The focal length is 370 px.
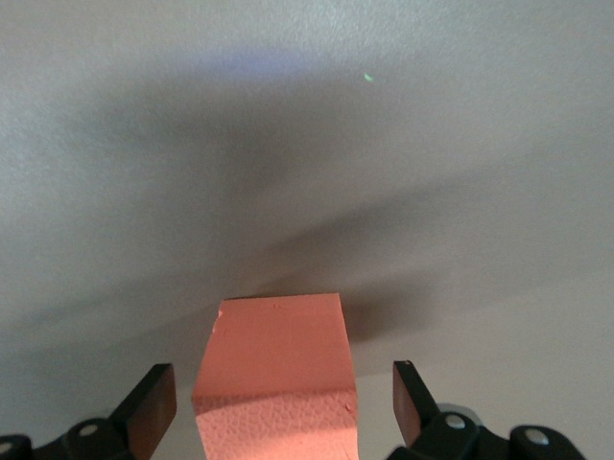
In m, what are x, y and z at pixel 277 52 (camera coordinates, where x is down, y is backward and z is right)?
(-0.069, -0.142, -0.012)

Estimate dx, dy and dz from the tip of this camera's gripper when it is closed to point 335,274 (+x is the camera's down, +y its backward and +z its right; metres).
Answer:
(-0.039, -0.018, 0.024)

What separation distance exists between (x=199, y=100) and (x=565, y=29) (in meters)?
0.144

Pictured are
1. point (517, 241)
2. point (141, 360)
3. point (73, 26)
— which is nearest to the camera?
point (73, 26)

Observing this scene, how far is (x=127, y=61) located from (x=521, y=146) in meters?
0.165

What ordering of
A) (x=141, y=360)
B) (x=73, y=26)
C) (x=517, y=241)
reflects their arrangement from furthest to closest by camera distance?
1. (x=141, y=360)
2. (x=517, y=241)
3. (x=73, y=26)

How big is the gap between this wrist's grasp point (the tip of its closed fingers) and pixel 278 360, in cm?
2.3

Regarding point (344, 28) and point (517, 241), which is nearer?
point (344, 28)

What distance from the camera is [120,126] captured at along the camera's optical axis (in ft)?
0.495

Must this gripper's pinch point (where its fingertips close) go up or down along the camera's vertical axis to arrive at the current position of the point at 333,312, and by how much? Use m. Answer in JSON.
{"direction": "up", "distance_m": 0.023}

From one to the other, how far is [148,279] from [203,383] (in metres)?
0.069

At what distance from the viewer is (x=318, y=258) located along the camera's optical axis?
178 millimetres

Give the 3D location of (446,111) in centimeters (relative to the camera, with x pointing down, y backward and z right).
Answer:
(-4.9, -15.2, 5.6)

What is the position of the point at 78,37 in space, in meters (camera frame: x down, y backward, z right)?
(-0.073, -0.138, -0.086)

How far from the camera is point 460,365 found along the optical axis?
20.8 centimetres

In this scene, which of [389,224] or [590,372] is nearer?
[389,224]

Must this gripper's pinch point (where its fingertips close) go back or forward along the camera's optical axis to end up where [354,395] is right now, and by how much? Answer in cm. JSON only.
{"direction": "back", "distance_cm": 3.6}

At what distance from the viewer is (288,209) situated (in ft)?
0.550

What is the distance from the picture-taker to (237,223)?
0.557 feet

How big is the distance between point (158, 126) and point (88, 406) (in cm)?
17.1

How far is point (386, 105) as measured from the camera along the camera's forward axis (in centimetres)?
15.0

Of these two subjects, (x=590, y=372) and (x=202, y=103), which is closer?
(x=202, y=103)

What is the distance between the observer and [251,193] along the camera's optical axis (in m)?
0.164

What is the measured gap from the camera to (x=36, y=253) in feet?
0.567

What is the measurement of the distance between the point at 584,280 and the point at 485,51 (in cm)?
12.7

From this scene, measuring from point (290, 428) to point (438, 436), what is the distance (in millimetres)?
56

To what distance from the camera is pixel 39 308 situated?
185mm
